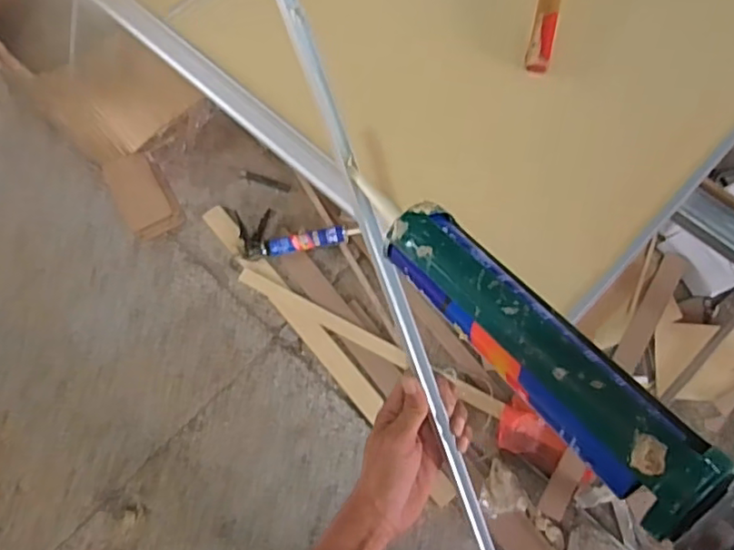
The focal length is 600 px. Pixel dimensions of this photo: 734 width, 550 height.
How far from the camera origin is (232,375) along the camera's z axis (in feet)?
5.517

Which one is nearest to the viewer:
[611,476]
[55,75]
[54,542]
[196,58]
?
[611,476]

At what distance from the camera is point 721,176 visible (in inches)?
73.18

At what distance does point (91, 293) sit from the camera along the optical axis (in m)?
1.806

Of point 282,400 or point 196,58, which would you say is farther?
point 282,400

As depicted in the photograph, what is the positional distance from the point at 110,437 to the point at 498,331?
1.536m

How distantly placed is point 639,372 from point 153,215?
1484 mm

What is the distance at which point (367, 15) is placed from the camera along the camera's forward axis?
932mm

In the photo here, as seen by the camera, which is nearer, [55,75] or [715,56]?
[715,56]

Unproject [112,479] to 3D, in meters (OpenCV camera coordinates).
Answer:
(-0.646, 0.530, 1.587)

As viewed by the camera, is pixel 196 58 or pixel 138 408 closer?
pixel 196 58

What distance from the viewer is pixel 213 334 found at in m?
1.739

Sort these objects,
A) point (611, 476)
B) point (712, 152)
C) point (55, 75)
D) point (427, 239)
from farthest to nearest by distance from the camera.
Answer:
1. point (55, 75)
2. point (712, 152)
3. point (427, 239)
4. point (611, 476)

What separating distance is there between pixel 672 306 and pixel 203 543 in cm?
138.7

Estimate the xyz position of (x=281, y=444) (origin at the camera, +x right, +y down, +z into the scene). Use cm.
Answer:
(-22.2, 45.2, 159.4)

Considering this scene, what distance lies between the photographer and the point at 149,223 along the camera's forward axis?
1.883 meters

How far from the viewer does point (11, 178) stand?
2.025 meters

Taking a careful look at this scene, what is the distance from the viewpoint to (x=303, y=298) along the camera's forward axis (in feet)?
5.842

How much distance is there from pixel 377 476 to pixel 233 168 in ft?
5.345

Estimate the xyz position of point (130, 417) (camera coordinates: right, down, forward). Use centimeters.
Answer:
(-62.1, 38.3, 165.1)

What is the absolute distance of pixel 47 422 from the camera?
167.3 cm

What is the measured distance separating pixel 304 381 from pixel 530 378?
1365mm

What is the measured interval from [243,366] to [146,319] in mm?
317
